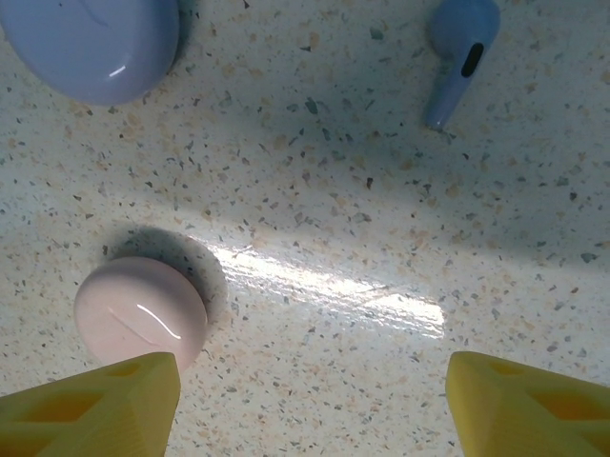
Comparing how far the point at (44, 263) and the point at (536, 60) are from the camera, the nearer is the point at (536, 60).
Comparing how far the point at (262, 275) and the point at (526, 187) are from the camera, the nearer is the point at (526, 187).
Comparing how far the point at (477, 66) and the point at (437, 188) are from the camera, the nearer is the point at (477, 66).
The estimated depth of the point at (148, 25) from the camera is 10 cm.
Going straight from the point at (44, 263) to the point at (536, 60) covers 19 cm.
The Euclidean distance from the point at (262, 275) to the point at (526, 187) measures 9 cm.
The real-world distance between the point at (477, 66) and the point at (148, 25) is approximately 8 cm.
